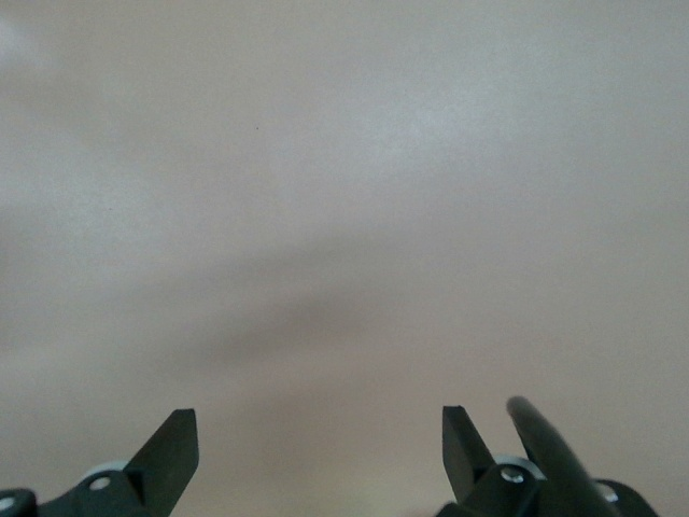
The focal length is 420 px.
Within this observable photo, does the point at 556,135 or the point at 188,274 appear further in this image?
the point at 188,274

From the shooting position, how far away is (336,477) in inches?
26.59

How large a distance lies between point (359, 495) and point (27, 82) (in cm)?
79.2

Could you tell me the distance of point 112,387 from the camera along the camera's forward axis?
659 millimetres

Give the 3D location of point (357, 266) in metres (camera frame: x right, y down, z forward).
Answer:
(0.016, 0.009, 0.605)

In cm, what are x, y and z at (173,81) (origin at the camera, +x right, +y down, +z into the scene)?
(-23.6, -24.4, 56.4)

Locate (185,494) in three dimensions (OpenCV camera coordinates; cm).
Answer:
(-27.1, 39.3, 69.2)

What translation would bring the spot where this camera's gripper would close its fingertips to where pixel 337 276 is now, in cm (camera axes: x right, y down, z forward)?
(-0.3, -3.6, 44.5)

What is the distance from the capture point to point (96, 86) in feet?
1.867

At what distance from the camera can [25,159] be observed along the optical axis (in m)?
0.593

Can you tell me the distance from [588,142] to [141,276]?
66.2cm

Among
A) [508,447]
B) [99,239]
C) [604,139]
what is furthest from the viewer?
[508,447]

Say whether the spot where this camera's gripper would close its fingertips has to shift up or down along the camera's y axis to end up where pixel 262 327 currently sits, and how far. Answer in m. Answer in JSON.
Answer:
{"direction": "down", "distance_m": 0.043}

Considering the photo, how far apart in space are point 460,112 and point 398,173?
0.114m

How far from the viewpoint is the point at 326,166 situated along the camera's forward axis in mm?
579

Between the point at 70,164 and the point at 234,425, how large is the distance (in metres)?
0.463

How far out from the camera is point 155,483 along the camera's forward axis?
0.118 metres

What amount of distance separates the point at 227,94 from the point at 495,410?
609mm

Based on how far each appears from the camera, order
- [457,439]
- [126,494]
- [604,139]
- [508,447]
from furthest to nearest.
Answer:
[508,447] → [604,139] → [457,439] → [126,494]

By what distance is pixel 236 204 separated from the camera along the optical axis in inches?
23.40

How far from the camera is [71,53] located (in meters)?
0.562

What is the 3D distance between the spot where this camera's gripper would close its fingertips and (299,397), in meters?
0.514

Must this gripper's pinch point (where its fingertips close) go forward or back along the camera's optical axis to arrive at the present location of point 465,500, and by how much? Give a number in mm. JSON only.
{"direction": "back", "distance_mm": 76}

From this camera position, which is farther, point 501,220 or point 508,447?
point 508,447

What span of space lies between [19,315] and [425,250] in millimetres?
632

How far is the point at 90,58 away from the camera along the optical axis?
0.562 meters
